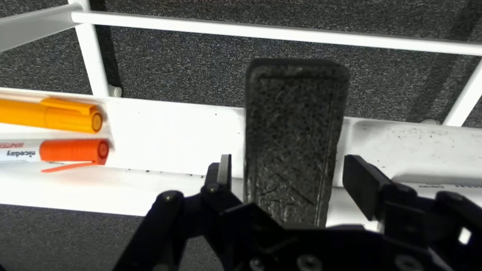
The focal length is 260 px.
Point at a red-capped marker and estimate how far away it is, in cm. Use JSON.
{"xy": [73, 150], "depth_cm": 18.0}
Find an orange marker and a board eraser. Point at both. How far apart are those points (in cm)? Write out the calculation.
Orange marker: pixel (49, 113), depth ≈ 16.5 cm
Board eraser: pixel (294, 113), depth ≈ 13.6 cm
Difference across the image ≈ 15.1 cm
Depth difference = 16.5 − 13.6 = 2.9 cm
Total distance = √(difference across the image² + depth difference²) = √(15.1² + 2.9²) = 15.4 cm
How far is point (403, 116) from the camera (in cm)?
103.0
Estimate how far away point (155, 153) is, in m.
0.19
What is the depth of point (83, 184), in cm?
19.2
